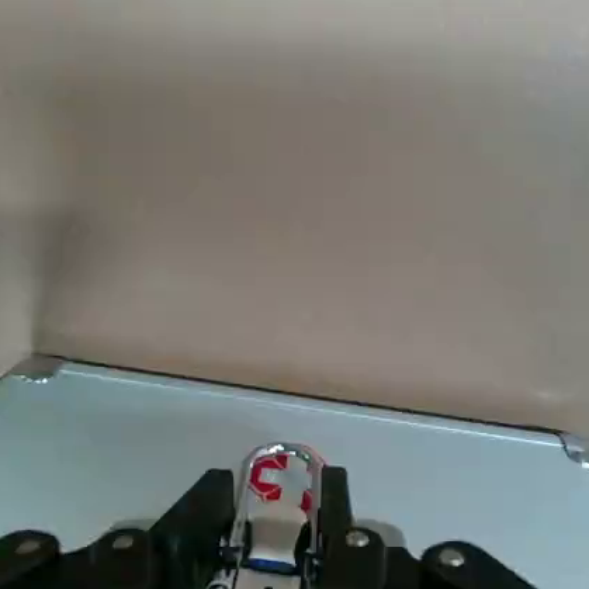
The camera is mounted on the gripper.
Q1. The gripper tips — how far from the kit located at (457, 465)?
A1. 0.074 m

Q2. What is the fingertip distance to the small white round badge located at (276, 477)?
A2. 0.012 m

